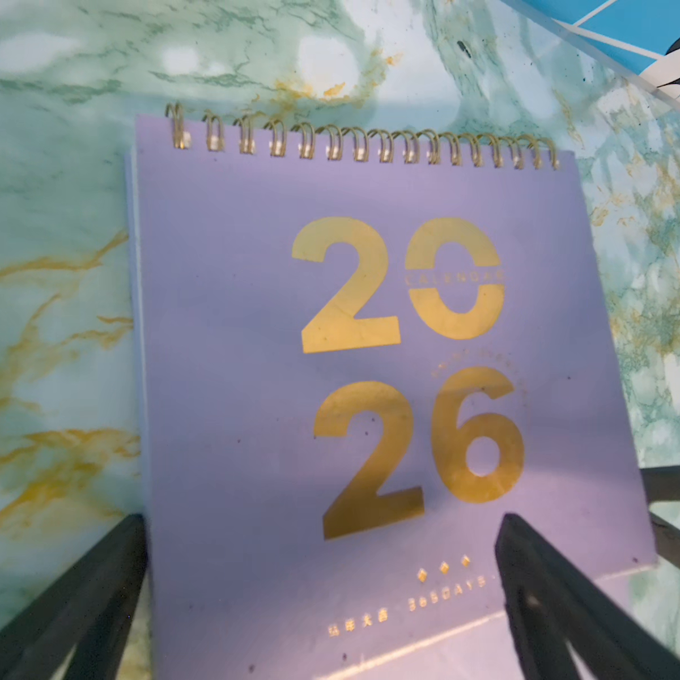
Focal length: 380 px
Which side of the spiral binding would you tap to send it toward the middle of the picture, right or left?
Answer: left
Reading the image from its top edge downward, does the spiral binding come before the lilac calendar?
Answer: yes
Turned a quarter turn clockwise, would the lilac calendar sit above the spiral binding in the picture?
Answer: no
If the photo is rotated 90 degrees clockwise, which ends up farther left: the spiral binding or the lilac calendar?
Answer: the lilac calendar
